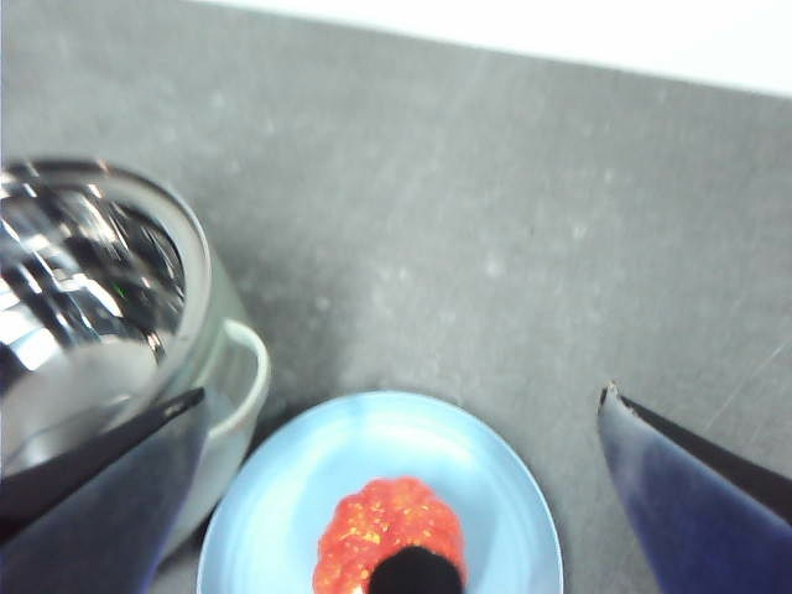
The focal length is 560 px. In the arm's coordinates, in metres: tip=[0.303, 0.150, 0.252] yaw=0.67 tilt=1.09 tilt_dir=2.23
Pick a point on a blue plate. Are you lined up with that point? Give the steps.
Blue plate: pixel (353, 439)
Going straight down, the gripper lands: below the image
Offset right in the image ≈ -0.028 m
Offset up in the image ≈ 0.104 m
Image right, in the arm's axes = (cos(yaw), sin(yaw)) = (cos(0.67), sin(0.67)) = (0.784, 0.621)
Image up, in the arm's axes = (-sin(yaw), cos(yaw)) = (-0.621, 0.784)
Move = offset right × image right + offset up × image up = -0.028 × (0.784, 0.621) + 0.104 × (-0.621, 0.784) = (-0.087, 0.064) m
Goal = tip + move = (0.303, 0.150) + (-0.087, 0.064) = (0.216, 0.214) m
Length of the move = √((-0.087)² + 0.064²) = 0.108 m
Lined up (within 0.02 m)? 0.108 ≥ 0.02, so no
